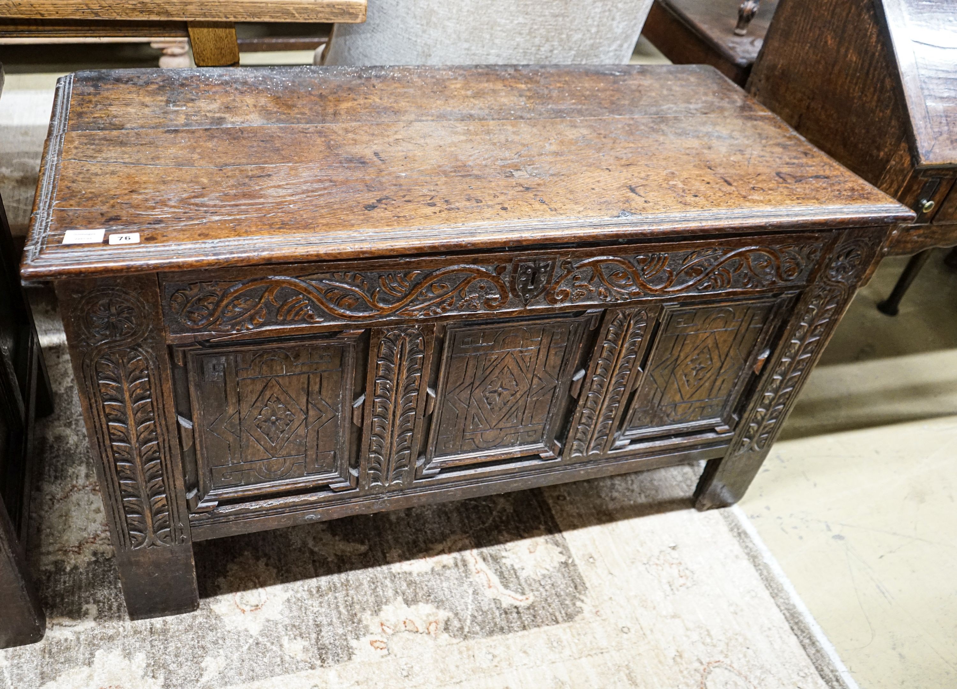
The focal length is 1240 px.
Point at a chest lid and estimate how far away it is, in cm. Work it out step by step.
Position in the image: (417, 166)
Endpoints: (42, 173), (893, 200)
Size in the image = √((893 - 42)² + (200 - 173)²) = 851 px
Real size ≈ 115.0 cm
Distance = focal length × real size / size in the image = 1240 × 115.0 / 851 = 167.6 cm
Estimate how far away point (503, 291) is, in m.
1.63
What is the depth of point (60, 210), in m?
1.49
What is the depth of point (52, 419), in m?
2.13
